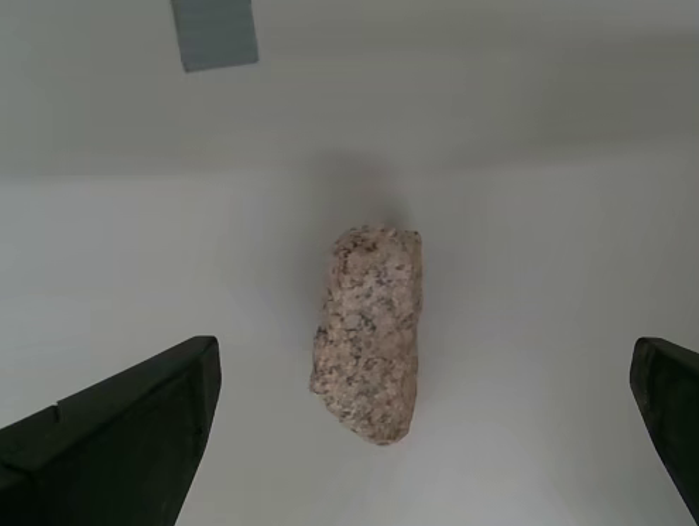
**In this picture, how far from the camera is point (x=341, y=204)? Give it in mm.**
172 mm

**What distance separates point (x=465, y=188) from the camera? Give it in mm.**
169 mm

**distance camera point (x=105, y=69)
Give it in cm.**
16.9 cm

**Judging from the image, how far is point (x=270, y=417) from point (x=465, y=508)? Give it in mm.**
72 mm

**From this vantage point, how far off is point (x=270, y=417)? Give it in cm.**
18.2 cm

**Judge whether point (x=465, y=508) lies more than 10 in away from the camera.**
no

